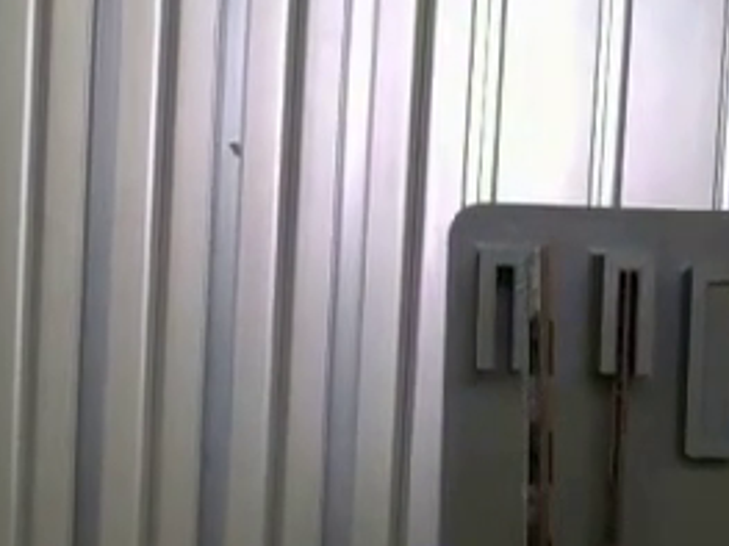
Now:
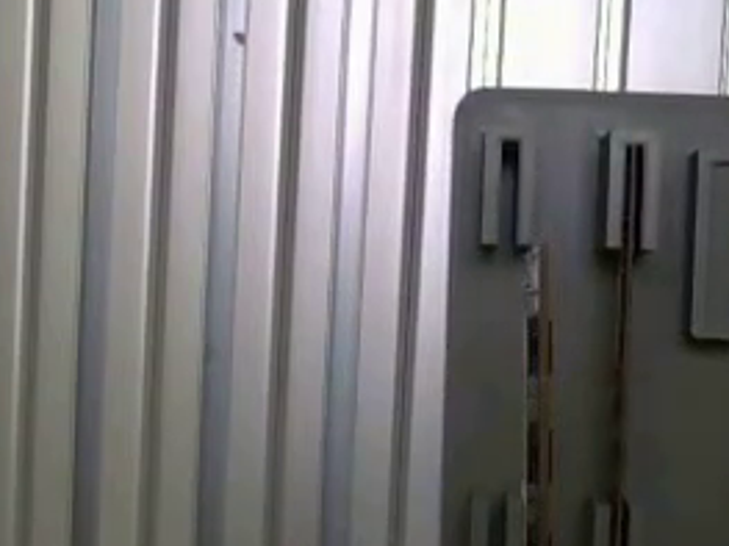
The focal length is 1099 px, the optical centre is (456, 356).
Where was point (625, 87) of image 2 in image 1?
[619, 199]
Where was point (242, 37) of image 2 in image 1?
[238, 147]
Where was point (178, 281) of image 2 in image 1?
[174, 392]
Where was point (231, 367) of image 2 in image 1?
[227, 477]
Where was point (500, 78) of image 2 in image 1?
[495, 189]
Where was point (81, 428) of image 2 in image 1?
[78, 537]
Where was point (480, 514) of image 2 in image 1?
out of view
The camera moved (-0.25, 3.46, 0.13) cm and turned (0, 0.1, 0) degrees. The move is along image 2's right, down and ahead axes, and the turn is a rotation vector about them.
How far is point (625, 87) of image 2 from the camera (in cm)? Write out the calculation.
Match in image 1: (619, 199)
Lens distortion: small
With the camera's turn undone = (619, 199) rotated by (0, -0.1, 0) degrees = (617, 199)
Shift in y = 199 - 87 = 112 px
Pixels from centre = 199 - 356 = -157 px
Depth = (focal length × move down - pixels from centre × move ahead) / shift = (1099 × 3.46 - (-157) × 0.13) / 112 = (3802.54 - (-20.41)) / 112 = 3822.95 / 112 = 34.1 cm
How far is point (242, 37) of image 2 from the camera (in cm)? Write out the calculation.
Match in image 1: (238, 147)
Lens distortion: small
With the camera's turn undone = (238, 147) rotated by (0, -0.1, 0) degrees = (236, 147)
Shift in y = 147 - 37 = 110 px
Pixels from centre = 147 - 356 = -209 px
Depth = (focal length × move down - pixels from centre × move ahead) / shift = (1099 × 3.46 - (-209) × 0.13) / 110 = (3802.54 - (-27.17)) / 110 = 3829.71 / 110 = 34.8 cm
